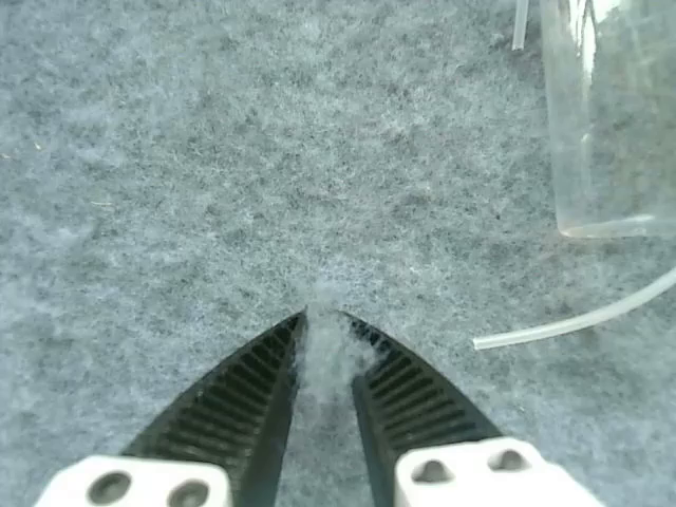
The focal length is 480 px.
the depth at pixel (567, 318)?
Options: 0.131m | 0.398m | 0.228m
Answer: 0.131m
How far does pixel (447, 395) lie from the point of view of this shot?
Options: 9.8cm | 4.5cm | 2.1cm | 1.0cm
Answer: 9.8cm
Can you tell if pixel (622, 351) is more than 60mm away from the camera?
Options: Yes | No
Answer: Yes
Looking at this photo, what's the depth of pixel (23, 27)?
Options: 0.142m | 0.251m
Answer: 0.142m
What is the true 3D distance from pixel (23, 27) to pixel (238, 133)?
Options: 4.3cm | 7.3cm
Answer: 7.3cm
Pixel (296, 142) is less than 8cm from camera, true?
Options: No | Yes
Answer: No
